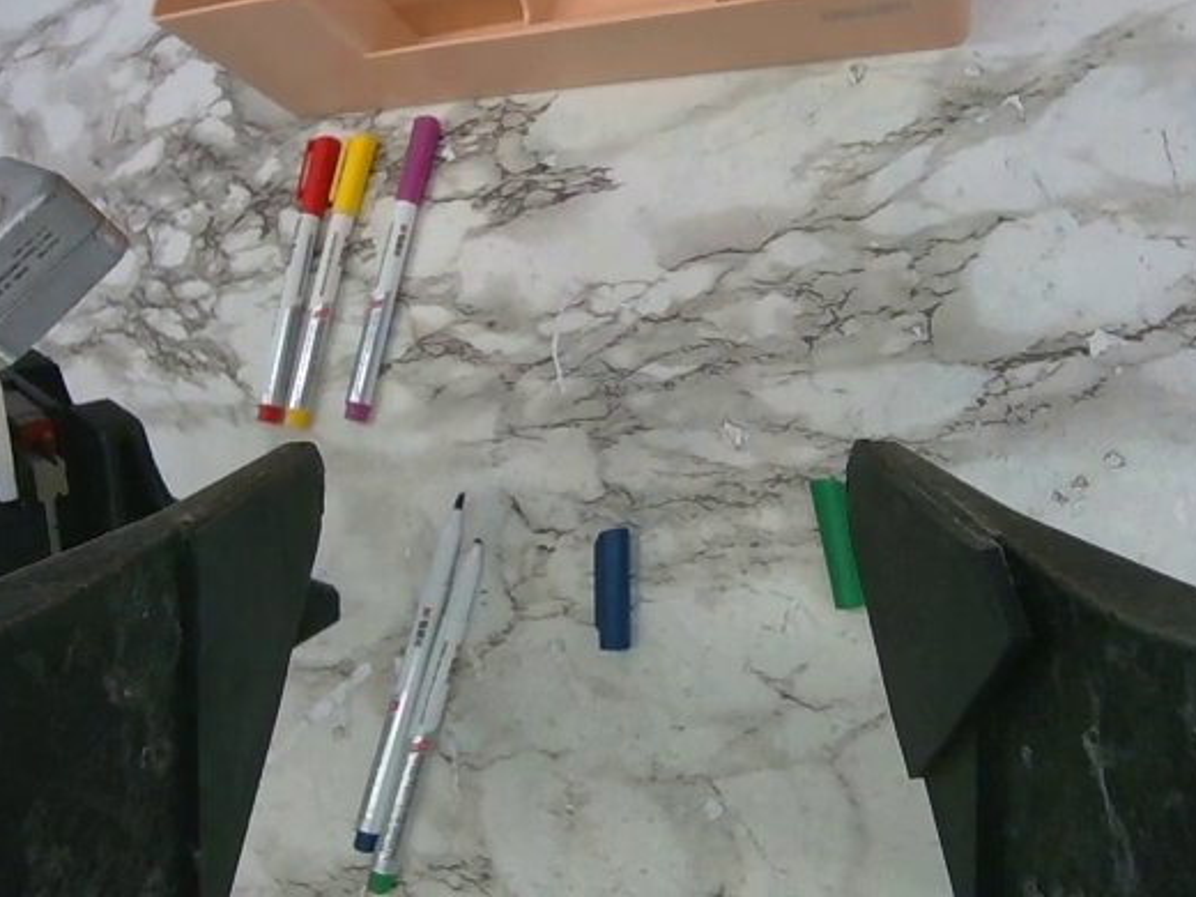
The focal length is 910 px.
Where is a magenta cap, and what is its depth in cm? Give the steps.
Pixel: (424, 143)
Opposite edges: (407, 201), (431, 117)
Size in pixels = √((431 - 407)² + (201 - 117)²) = 87 px
Real size ≈ 4.0 cm
Distance from the camera = focal length × real size / size in pixels = 910 × 4.0 / 87 = 41.8 cm
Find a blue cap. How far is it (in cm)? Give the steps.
Pixel: (612, 546)
Opposite edges: (612, 530), (612, 649)
Size in pixels = 649 - 530 = 119 px
Real size ≈ 4.1 cm
Distance from the camera = focal length × real size / size in pixels = 910 × 4.1 / 119 = 31.4 cm
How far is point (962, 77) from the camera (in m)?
0.324
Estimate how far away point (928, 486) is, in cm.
11.6
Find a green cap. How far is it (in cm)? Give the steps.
Pixel: (829, 518)
Opposite edges: (826, 480), (849, 609)
Size in pixels = √((849 - 826)² + (609 - 480)²) = 131 px
Real size ≈ 4.1 cm
Distance from the camera = focal length × real size / size in pixels = 910 × 4.1 / 131 = 28.5 cm
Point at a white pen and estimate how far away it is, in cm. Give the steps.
Pixel: (378, 799)
Opposite edges: (362, 852), (463, 498)
Size in pixels = √((463 - 362)² + (852 - 498)²) = 368 px
Real size ≈ 13.4 cm
Distance from the camera = focal length × real size / size in pixels = 910 × 13.4 / 368 = 33.1 cm
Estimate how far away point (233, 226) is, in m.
0.461
